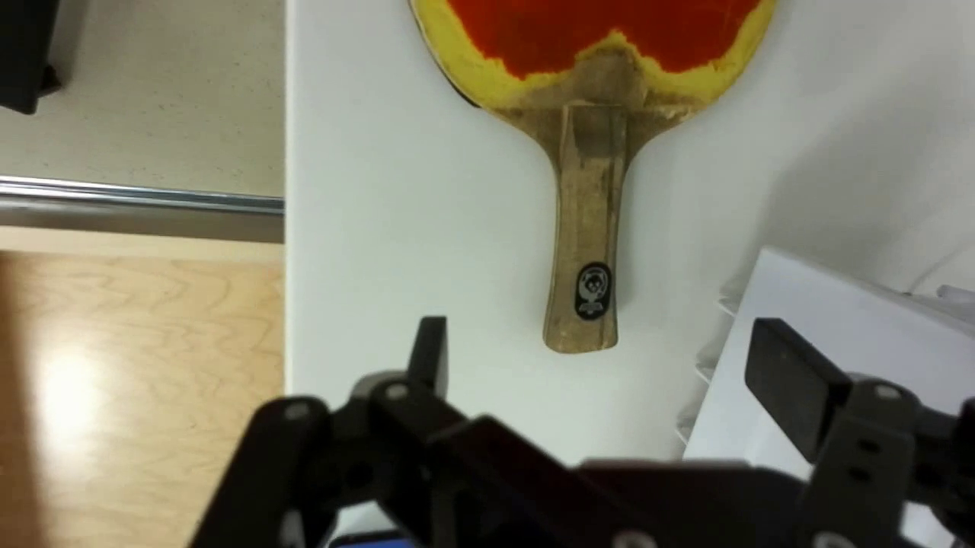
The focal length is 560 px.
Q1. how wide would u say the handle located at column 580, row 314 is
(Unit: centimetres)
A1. Approximately 2.4 centimetres

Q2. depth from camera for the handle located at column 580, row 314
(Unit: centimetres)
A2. Approximately 23.4 centimetres

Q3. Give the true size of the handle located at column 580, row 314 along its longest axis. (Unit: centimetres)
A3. Approximately 10.1 centimetres

